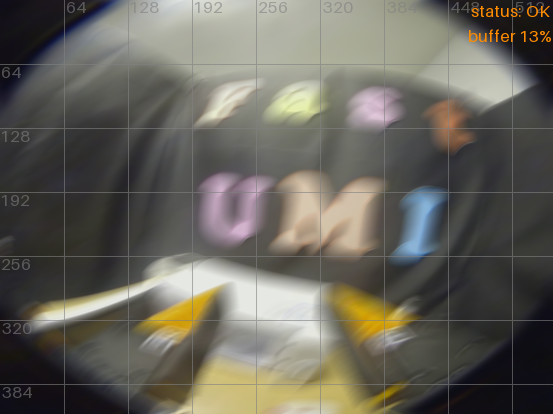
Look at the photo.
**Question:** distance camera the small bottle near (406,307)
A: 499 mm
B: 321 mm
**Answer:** A

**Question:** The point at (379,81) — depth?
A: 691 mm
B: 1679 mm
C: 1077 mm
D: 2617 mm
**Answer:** A

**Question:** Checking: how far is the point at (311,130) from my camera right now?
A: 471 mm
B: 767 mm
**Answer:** B

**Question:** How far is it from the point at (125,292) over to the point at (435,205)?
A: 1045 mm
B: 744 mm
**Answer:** A

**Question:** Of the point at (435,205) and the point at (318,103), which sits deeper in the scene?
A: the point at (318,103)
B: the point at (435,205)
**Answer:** A

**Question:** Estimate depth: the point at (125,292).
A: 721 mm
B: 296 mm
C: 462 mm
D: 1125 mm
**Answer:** B

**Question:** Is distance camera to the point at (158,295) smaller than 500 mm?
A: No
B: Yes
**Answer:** B

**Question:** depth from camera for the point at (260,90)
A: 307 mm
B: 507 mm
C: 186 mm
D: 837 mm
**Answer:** D

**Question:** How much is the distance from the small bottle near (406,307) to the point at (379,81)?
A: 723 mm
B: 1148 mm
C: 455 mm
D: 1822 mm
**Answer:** B

